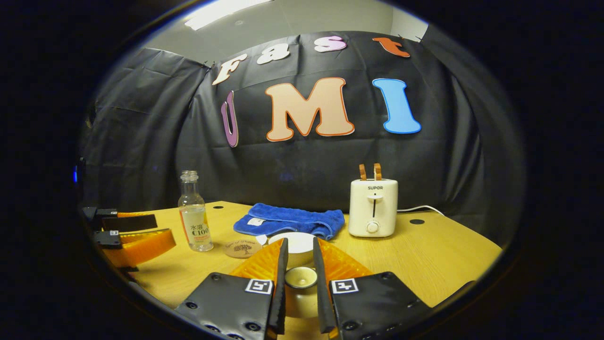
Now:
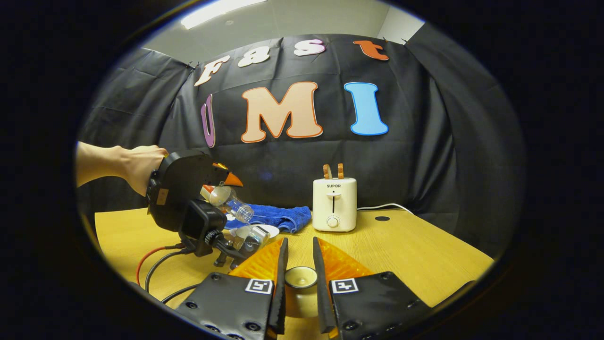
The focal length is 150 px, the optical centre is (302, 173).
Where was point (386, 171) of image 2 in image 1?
[420, 172]
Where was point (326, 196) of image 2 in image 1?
[366, 199]
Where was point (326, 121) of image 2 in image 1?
[357, 118]
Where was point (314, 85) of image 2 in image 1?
[342, 81]
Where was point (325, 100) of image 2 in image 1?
[355, 97]
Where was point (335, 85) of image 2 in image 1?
[363, 81]
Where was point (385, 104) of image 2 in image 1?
[415, 101]
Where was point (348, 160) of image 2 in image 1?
[381, 160]
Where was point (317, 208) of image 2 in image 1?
[355, 212]
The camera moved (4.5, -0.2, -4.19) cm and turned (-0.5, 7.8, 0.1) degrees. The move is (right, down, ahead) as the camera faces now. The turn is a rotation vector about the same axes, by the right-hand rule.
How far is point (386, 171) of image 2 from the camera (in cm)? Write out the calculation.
Match in image 1: (420, 172)
Lens distortion: too large to triangulate
Depth by eye: about 56.6 cm
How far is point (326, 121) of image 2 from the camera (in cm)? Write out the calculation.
Match in image 1: (357, 118)
Lens distortion: too large to triangulate
Depth by eye: about 60.3 cm
